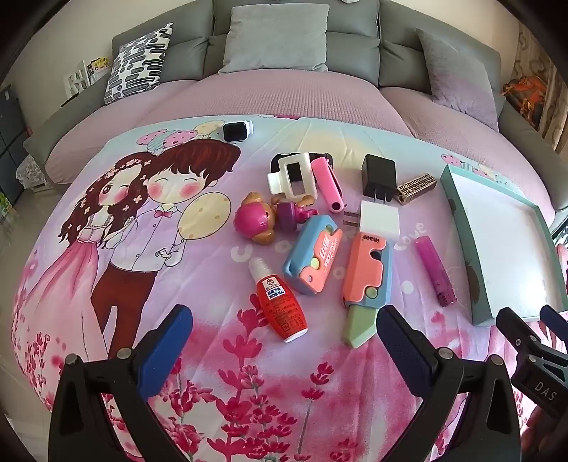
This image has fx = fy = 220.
front-most of the purple lighter at (425,247), the red glue bottle: The red glue bottle.
the red glue bottle width, estimated: 27 mm.
